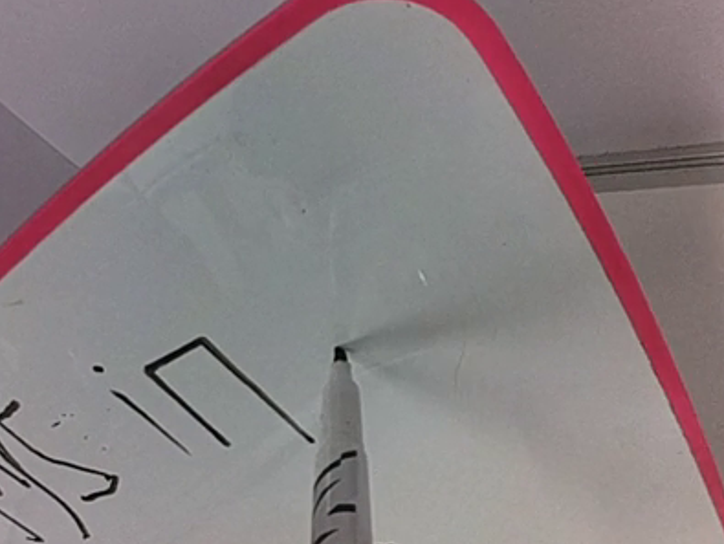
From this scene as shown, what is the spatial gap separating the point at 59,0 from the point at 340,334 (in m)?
0.517

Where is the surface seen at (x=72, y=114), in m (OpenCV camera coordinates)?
(-0.344, -0.186, 0.681)

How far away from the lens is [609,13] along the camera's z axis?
1.093ft

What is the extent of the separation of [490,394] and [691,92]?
0.982ft

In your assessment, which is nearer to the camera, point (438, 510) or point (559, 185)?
point (559, 185)

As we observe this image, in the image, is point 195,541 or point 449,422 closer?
point 449,422

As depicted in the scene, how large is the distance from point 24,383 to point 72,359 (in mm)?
21

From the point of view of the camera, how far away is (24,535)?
0.203m

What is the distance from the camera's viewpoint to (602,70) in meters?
0.370

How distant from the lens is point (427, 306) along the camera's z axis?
0.143 m

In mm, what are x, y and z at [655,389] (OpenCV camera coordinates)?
(81, 33, 160)

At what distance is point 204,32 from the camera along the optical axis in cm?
48.0

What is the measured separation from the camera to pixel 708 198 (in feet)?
1.152

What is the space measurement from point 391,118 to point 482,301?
1.92 inches

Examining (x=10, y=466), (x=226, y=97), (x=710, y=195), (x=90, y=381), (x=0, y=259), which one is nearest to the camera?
(x=226, y=97)

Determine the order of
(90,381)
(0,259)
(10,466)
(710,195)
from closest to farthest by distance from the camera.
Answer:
(0,259), (90,381), (10,466), (710,195)

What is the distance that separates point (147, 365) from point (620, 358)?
0.397ft

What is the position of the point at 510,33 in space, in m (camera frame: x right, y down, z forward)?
(0.095, -0.151, 0.375)

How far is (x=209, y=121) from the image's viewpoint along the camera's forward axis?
4.60 inches

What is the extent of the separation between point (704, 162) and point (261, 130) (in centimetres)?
36.0

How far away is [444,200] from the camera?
0.418ft

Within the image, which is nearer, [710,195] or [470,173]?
[470,173]

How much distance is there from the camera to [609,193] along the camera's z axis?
400mm
